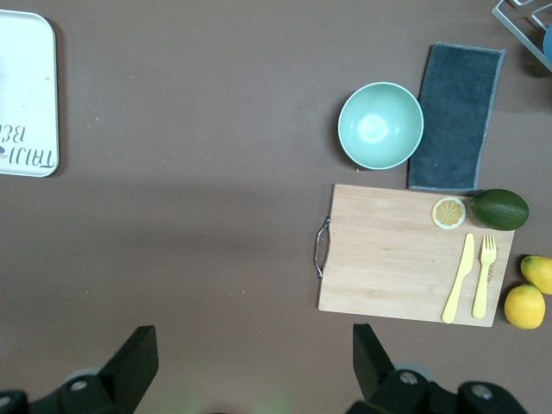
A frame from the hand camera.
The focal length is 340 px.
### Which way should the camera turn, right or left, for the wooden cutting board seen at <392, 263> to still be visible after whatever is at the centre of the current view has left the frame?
Right

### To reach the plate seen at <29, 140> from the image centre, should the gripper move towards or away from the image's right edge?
Away from

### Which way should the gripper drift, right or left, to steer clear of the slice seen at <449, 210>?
Left

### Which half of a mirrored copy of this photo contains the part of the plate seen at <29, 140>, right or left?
Right

